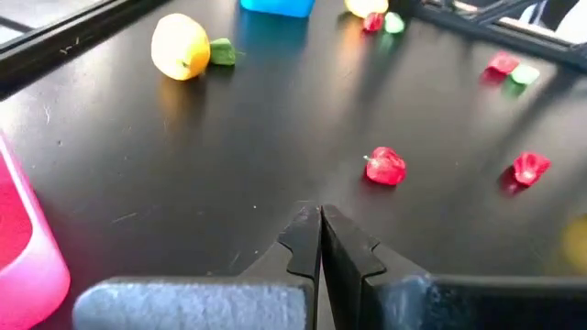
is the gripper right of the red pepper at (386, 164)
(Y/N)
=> N
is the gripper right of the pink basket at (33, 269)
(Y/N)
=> Y
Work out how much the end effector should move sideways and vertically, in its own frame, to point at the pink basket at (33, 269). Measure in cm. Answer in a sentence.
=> In the gripper's own frame, pointing the fingers straight at the pink basket at (33, 269) calls for a shift of 13.2 centimetres to the left and 3.6 centimetres down.
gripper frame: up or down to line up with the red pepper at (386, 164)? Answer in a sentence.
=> To aim directly at the red pepper at (386, 164), the end effector must shift, in its own frame, down.
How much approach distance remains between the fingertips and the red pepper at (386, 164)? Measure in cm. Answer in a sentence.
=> The red pepper at (386, 164) lies ahead of the gripper tips, along the gripper axis, by 14.2 centimetres.
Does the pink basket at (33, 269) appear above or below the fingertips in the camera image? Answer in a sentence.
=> The pink basket at (33, 269) appears below the fingertips in the camera image.
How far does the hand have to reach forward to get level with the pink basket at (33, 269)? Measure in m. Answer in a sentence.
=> Measured along the approach axis, the fingertips are short of the pink basket at (33, 269) by 0.015 metres.
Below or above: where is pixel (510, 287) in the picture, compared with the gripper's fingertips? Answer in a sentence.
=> In the picture, pixel (510, 287) is below the gripper's fingertips.
